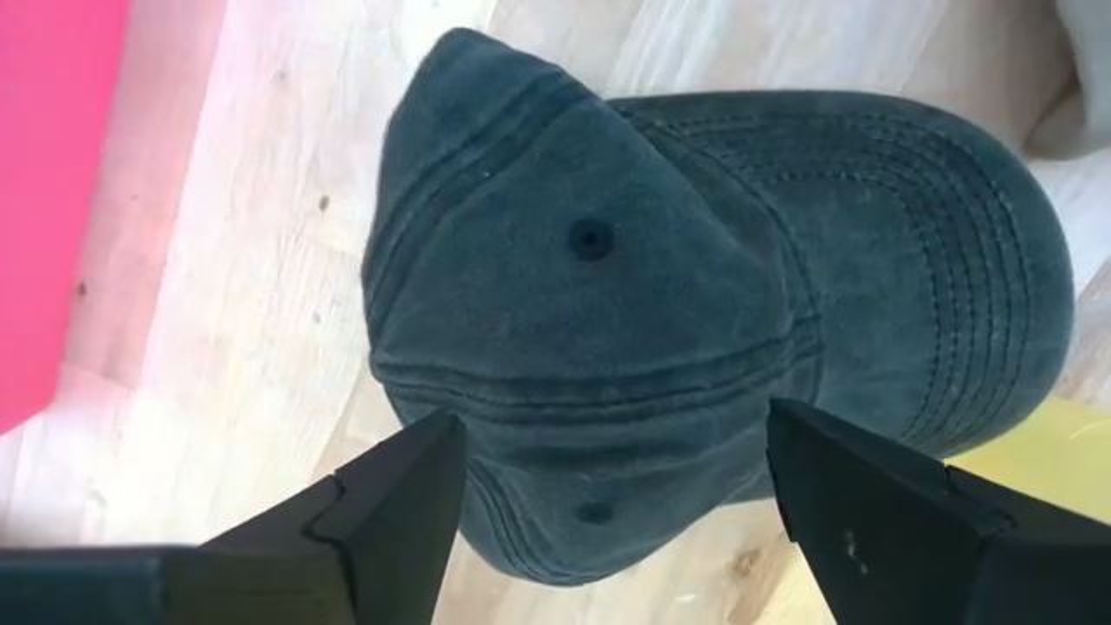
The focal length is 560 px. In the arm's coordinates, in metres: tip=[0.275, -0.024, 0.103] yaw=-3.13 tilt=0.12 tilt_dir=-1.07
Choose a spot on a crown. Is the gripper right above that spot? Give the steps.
Crown: at (696, 276)
Spot straight below the gripper: (610, 391)
Gap right in the picture ≈ 0.019 m
Gap up in the picture ≈ 0.024 m
Picture right, in the arm's axes = (cos(yaw), sin(yaw)) = (cos(-3.13), sin(-3.13)) = (-1.000, -0.012)
Picture up, in the arm's axes = (-sin(yaw), cos(yaw)) = (0.012, -1.000)
Move = gap right × picture right + gap up × picture up = 0.019 × (-1.000, -0.012) + 0.024 × (0.012, -1.000) = (-0.019, -0.024) m
Target = tip + move = (0.275, -0.024) + (-0.019, -0.024) = (0.256, -0.048) m
Length of the move = √((-0.019)² + (-0.024)²) = 0.031 m
Lined up (within 0.02 m)? 0.031 ≥ 0.02, so no
